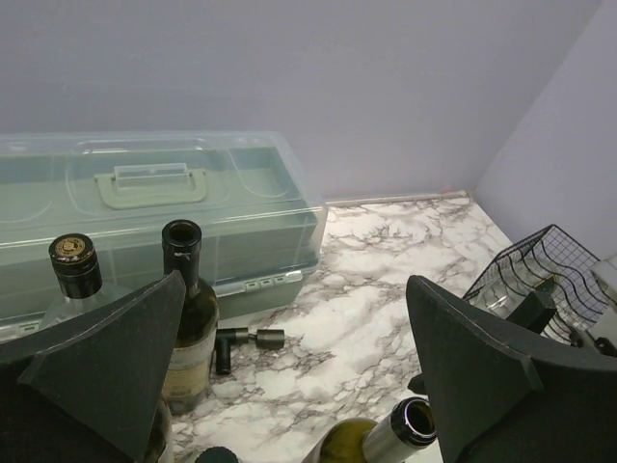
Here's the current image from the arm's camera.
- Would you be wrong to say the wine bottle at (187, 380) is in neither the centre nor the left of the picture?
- Yes
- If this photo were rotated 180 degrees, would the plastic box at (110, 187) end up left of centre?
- No
